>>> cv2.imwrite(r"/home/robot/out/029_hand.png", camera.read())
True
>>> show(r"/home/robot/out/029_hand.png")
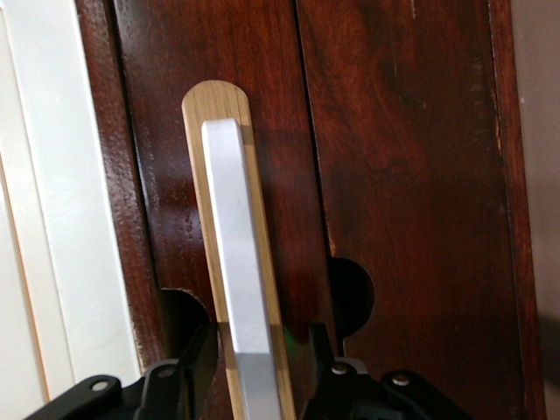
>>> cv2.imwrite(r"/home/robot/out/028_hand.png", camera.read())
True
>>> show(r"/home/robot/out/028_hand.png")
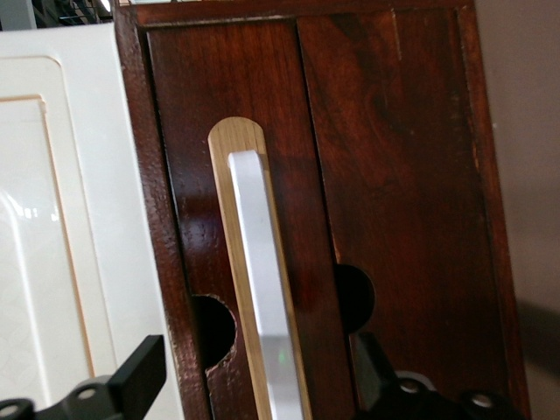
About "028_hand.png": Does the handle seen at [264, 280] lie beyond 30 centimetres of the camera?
No.
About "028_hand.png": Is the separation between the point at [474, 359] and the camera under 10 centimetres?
No.
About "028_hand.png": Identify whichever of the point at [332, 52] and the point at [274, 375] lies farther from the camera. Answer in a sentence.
I think the point at [332, 52].
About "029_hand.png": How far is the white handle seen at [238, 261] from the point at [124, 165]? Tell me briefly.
Approximately 6.9 centimetres.
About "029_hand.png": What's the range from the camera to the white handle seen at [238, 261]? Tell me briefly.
12.3 centimetres, roughly.
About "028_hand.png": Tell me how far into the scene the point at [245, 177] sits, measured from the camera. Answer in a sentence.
I'd say 14.7 centimetres.
